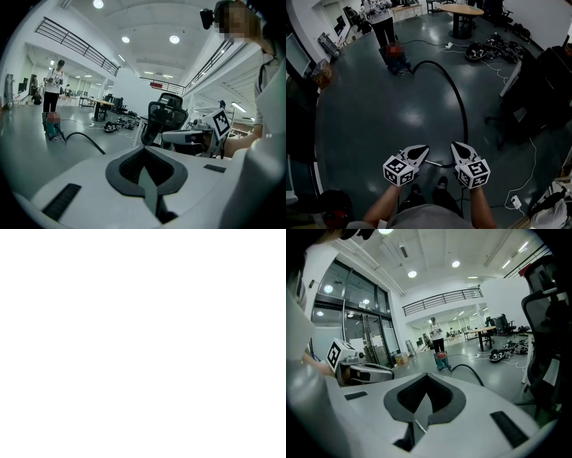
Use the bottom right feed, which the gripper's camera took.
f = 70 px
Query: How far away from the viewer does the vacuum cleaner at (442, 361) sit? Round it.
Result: 173 cm.
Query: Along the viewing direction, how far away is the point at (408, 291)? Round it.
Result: 460 cm.
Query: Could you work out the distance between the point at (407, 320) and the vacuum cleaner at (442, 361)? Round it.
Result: 406 cm.
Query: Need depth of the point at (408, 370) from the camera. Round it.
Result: 227 cm.
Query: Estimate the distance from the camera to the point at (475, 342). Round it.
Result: 335 cm.
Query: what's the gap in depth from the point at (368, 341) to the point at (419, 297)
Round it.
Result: 254 cm.
